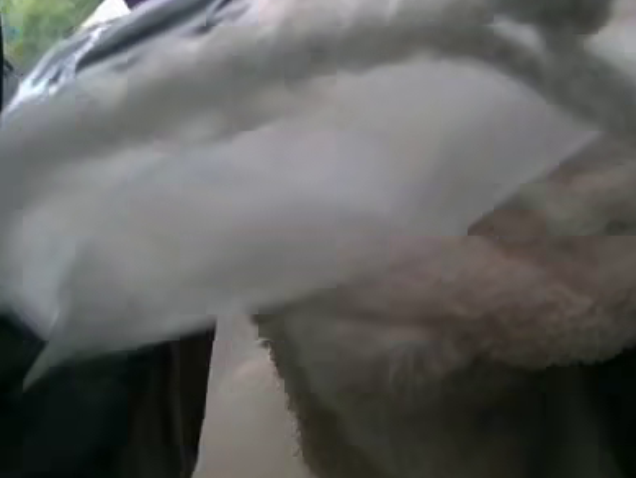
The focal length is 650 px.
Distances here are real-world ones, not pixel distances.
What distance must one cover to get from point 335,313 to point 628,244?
29mm

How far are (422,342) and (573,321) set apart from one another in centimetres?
1.4

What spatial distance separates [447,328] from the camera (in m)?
0.06

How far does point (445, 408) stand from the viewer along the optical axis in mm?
69

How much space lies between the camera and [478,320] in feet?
0.20

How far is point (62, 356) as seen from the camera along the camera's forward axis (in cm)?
6.0

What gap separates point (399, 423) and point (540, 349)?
0.061ft

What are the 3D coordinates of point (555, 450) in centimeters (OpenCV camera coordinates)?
(2.6, 2.3, 7.0)

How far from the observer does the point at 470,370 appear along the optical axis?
0.211ft

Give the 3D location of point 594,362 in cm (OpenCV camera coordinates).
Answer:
(2.7, 1.2, 6.4)

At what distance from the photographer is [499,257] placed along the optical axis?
6.2cm

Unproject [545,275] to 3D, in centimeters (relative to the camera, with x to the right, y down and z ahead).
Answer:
(2.1, 0.3, 6.0)

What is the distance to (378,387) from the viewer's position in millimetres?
68

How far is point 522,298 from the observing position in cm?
6.0

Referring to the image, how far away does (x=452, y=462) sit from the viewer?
2.87 inches
